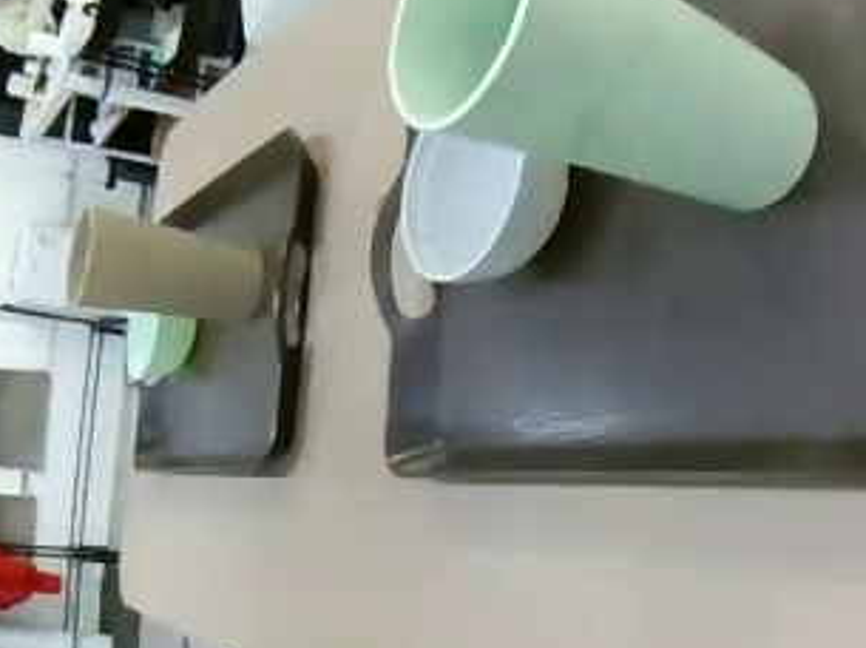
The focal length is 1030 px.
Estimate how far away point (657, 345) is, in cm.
45.8
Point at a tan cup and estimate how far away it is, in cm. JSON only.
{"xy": [129, 262], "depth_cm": 80.8}
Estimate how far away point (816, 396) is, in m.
0.376
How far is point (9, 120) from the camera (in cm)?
406.0
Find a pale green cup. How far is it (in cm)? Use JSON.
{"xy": [532, 44], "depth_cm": 30.1}
